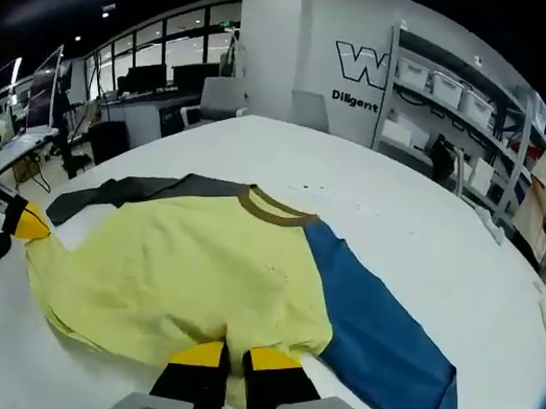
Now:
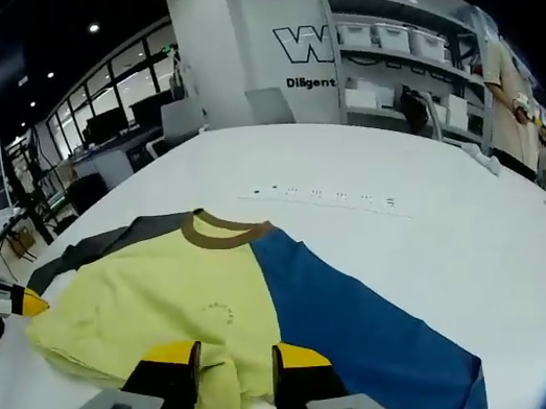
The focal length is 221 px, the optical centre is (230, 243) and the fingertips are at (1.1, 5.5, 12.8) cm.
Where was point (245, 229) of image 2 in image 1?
[297, 214]
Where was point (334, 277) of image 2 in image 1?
[366, 274]
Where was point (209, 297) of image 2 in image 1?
[265, 262]
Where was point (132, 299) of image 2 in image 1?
[187, 246]
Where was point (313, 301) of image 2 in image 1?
[350, 287]
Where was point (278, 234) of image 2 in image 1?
[324, 227]
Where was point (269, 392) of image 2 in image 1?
[319, 346]
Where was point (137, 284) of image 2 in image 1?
[192, 234]
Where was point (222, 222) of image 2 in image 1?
[276, 203]
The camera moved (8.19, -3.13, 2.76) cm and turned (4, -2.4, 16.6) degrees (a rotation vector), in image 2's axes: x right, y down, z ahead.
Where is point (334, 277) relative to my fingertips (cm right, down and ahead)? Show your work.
Match in image 1: (366, 274)
Lens distortion: too large to triangulate
Depth ≈ 20.7 cm
Right of the camera ≈ 10.6 cm
Down from the camera ≈ 3.4 cm
Offset = (right, down, depth) − fingertips = (10.6, 3.4, 20.7) − (1.1, 5.5, 12.8) = (9.5, -2.1, 7.9) cm
Between the fingers? no
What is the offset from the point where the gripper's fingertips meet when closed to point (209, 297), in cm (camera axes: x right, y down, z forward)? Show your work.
Match in image 1: (265, 262)
Lens distortion: small
With the camera's turn undone = (265, 262) rotated by (-4, 2.4, -16.6) degrees = (281, 265)
Disparity in x = 281 − 209 = 72 px
Pixels from centre = 281 − 230 = 51 px
Depth = (focal length × move right − pixels from centre × move ahead) ÷ disparity = (221 × 8.19 − 51 × 2.76) ÷ 72 = (1809.99 − 140.76) ÷ 72 = 1669.23 ÷ 72 = 23.2 cm
Right of the camera ≈ -2.3 cm
Down from the camera ≈ 5.8 cm
Offset = (right, down, depth) − fingertips = (-2.3, 5.8, 23.2) − (1.1, 5.5, 12.8) = (-3.4, 0.3, 10.4) cm
Between the fingers? no
